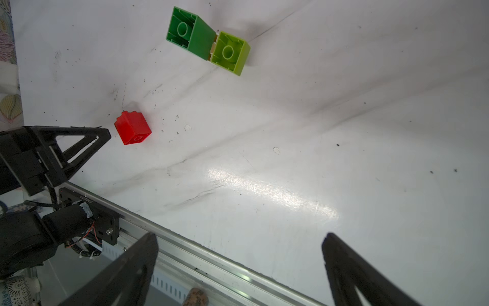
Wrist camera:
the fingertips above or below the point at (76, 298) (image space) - Above.
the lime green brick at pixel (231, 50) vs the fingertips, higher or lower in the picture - Higher.
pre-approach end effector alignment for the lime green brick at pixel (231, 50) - 1 cm left and 9 cm up.
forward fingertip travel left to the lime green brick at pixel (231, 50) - 15 cm.
